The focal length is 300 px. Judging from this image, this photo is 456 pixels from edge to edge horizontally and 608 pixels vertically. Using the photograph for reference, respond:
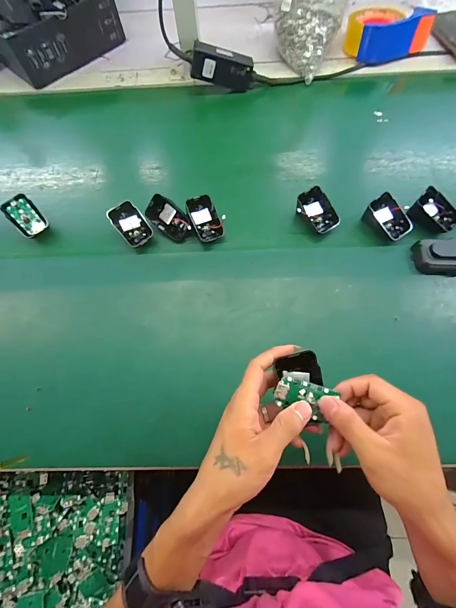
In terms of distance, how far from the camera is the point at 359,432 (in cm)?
25.7

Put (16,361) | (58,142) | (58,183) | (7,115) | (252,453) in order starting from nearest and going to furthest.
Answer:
(252,453)
(16,361)
(58,183)
(7,115)
(58,142)

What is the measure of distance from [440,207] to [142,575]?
0.588m

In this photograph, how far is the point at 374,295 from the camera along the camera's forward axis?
0.437 meters

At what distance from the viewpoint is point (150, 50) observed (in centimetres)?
66.6

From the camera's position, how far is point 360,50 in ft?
2.003

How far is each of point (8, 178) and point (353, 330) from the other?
0.653 meters

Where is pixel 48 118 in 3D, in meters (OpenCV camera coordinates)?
(-0.450, -0.466, 0.758)

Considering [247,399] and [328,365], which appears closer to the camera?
[247,399]

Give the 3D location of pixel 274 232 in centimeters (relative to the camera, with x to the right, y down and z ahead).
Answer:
(7.6, -11.7, 49.3)

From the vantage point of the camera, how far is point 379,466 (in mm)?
246

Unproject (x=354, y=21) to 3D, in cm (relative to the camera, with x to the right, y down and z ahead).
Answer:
(25.0, -55.7, 59.7)

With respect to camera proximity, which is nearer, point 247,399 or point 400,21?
point 247,399

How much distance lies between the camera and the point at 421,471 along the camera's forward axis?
0.780 ft

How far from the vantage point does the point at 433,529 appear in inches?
9.21

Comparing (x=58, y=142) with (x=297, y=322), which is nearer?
(x=297, y=322)

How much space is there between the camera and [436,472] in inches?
9.35

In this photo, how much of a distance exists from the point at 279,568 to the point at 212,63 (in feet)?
2.691

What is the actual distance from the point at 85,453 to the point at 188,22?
2.391ft

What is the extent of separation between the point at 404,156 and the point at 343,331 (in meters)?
0.353

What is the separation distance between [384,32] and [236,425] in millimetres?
772

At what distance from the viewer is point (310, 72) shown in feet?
1.965

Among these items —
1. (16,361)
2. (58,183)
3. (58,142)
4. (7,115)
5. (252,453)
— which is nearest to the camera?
(252,453)
